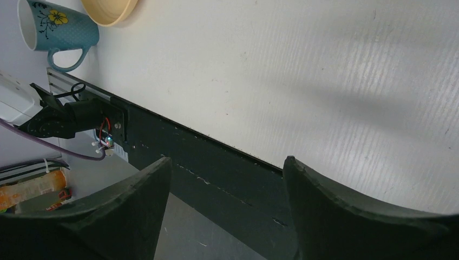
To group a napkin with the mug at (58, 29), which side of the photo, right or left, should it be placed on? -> left
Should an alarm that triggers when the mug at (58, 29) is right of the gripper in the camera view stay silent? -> yes
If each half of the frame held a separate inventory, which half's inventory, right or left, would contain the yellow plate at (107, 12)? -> left
